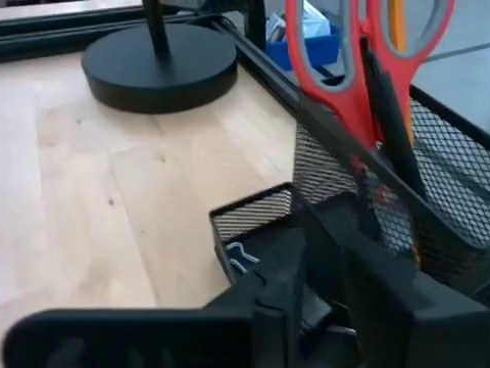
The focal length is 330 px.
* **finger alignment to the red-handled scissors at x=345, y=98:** Right: 1.3 centimetres and up: 4.1 centimetres
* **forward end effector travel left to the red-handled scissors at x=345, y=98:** 4.7 centimetres
